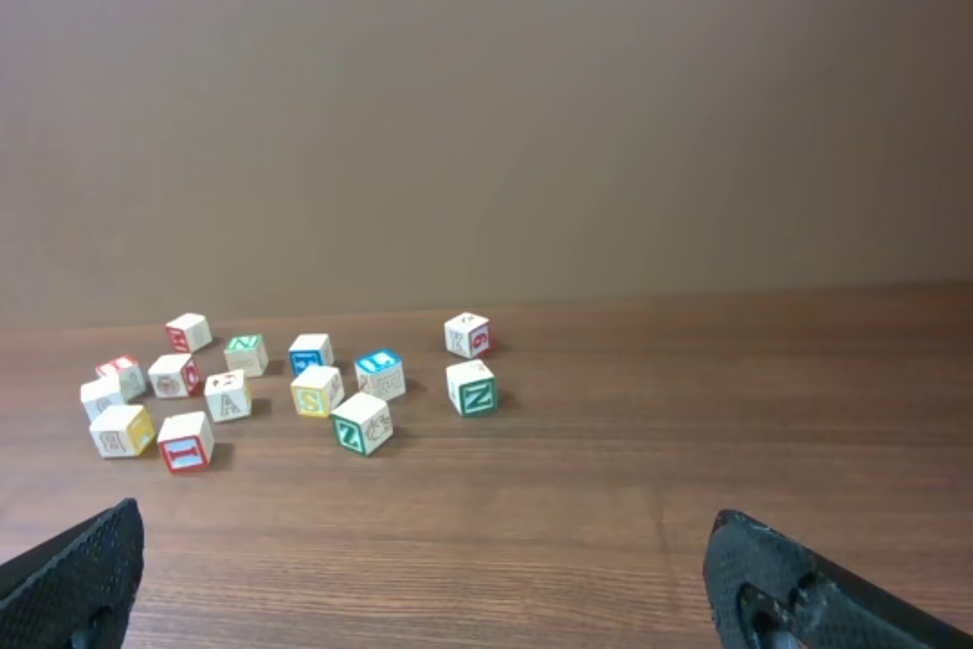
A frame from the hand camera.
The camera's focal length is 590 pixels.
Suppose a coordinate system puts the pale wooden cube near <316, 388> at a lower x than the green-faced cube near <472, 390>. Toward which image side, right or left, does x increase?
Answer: Right.
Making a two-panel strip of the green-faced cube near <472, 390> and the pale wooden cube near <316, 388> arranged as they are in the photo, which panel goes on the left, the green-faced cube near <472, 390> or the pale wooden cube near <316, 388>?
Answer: The pale wooden cube.
